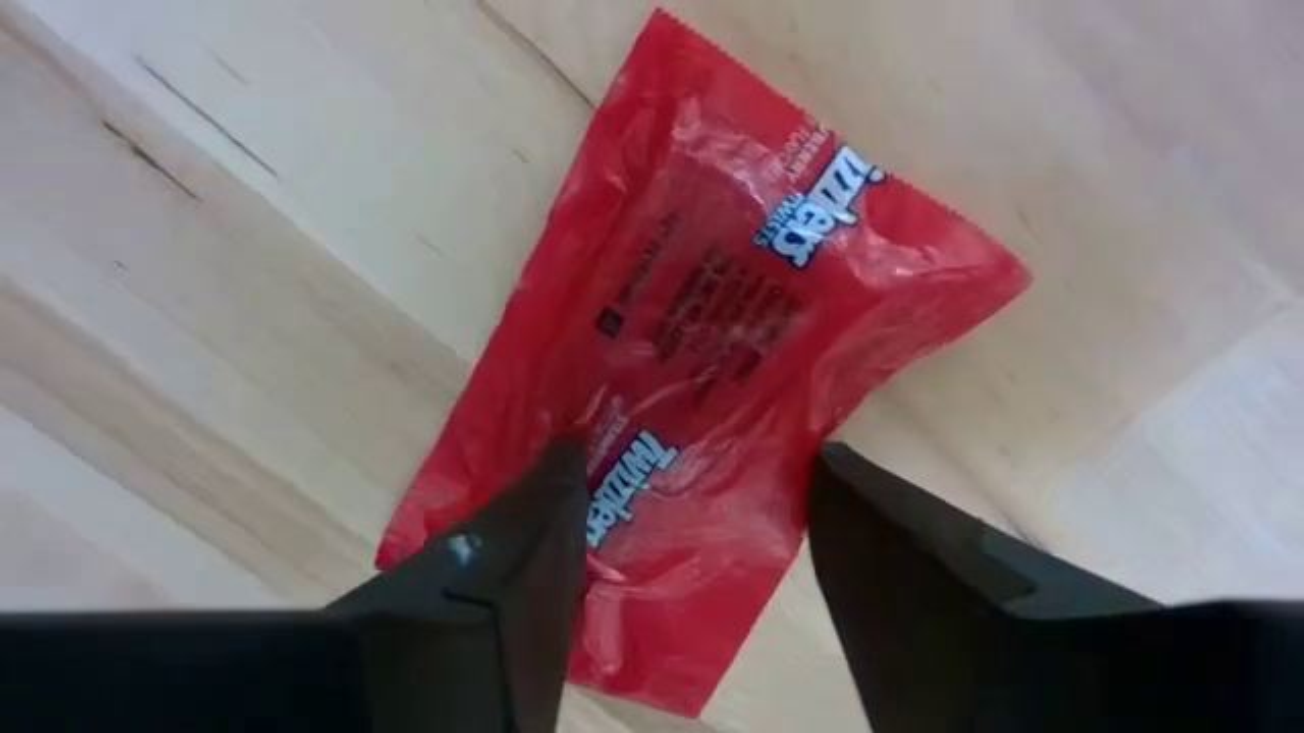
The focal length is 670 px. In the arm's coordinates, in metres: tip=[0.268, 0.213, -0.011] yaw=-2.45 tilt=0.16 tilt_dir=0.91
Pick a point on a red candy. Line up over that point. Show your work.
Red candy: pixel (712, 367)
Where the gripper would land: (713, 476)
Gap right in the image ~ 0.000 m
Gap up in the image ~ 0.025 m
Image right, in the arm's axes = (cos(yaw), sin(yaw)) = (cos(-2.45), sin(-2.45)) = (-0.770, -0.638)
Image up, in the arm's axes = (-sin(yaw), cos(yaw)) = (0.638, -0.770)
Move = gap right * image right + gap up * image up = 0.000 * (-0.770, -0.638) + 0.025 * (0.638, -0.770) = (0.016, -0.019) m
Target = tip + move = (0.268, 0.213) + (0.016, -0.019) = (0.284, 0.194) m
Length of the move = sqrt(0.016**2 + (-0.019)**2) = 0.025 m
Already lined up (within 0.02 m)? 0.025 >= 0.02, so no
